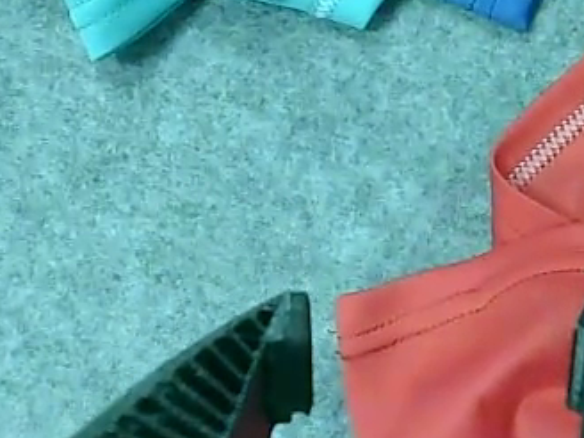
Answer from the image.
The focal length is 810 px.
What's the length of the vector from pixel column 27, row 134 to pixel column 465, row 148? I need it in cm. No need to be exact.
14 centimetres
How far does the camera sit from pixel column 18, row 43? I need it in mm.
277 millimetres
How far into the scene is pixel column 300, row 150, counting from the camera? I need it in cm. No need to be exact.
26 centimetres
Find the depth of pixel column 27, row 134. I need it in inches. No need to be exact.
11 inches
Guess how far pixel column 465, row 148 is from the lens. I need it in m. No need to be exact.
0.25 metres
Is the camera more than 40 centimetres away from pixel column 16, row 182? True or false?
False
